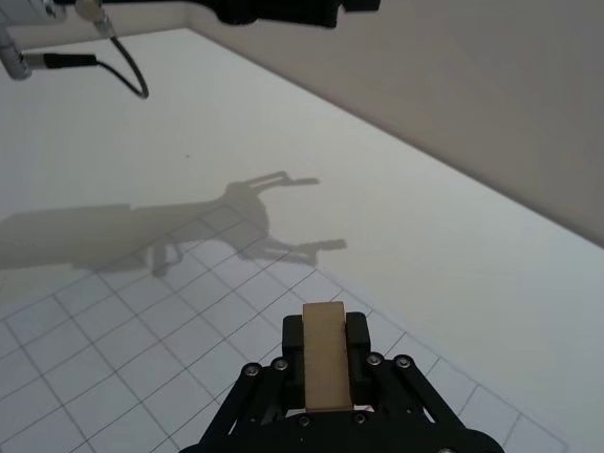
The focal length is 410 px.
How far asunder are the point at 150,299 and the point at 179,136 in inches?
7.79

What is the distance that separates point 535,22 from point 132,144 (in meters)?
0.381

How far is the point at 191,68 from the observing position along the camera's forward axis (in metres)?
0.532

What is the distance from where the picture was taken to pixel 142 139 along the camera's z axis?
0.416m

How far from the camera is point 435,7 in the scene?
0.385 metres

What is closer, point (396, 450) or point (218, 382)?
point (396, 450)

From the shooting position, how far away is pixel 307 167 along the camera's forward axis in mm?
403

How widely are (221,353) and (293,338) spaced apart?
0.405 feet

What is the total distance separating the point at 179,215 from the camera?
13.57 inches

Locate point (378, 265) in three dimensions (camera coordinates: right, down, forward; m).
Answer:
(0.059, 0.031, 0.322)

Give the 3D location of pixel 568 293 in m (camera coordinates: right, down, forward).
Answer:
(0.209, 0.052, 0.314)

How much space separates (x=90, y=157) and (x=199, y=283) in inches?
7.39

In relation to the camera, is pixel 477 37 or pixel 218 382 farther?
pixel 477 37

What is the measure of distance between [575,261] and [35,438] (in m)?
0.399

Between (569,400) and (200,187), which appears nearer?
(569,400)

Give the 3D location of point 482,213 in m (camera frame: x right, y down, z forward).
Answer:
(0.167, -0.012, 0.373)

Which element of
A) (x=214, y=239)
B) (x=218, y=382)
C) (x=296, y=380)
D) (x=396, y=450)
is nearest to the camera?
(x=396, y=450)

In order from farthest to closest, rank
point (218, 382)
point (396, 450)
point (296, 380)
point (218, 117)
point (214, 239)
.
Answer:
point (218, 117) → point (214, 239) → point (218, 382) → point (296, 380) → point (396, 450)

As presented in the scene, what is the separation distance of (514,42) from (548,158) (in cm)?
11.0

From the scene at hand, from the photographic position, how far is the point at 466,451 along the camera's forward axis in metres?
0.097

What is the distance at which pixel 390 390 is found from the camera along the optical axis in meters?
0.130

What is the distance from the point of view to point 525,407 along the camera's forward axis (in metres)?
0.249

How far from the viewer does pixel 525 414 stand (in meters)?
0.246
